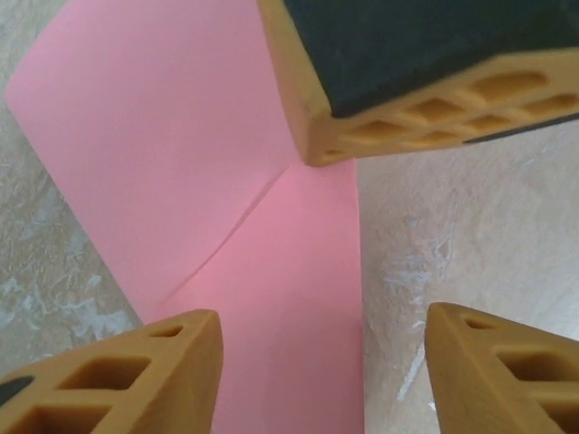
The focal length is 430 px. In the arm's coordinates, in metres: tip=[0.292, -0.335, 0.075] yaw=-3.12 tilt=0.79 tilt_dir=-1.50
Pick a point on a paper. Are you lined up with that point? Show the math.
Paper: at (143, 101)
Where the gripper would land if lowered straight down: (327, 320)
Offset right in the picture ≈ -0.074 m
Offset up in the picture ≈ 0.084 m
Picture right, in the arm's axes = (cos(yaw), sin(yaw)) = (cos(-3.12), sin(-3.12)) = (-1.000, -0.022)
Picture up, in the arm's axes = (-sin(yaw), cos(yaw)) = (0.022, -1.000)
Move = offset right × picture right + offset up × picture up = -0.074 × (-1.000, -0.022) + 0.084 × (0.022, -1.000) = (0.076, -0.082) m
Target = tip + move = (0.292, -0.335) + (0.076, -0.082) = (0.368, -0.417) m
Distance to move = √(0.076² + (-0.082)²) = 0.112 m
Lined up (within 0.02 m)? 0.112 ≥ 0.02, so no
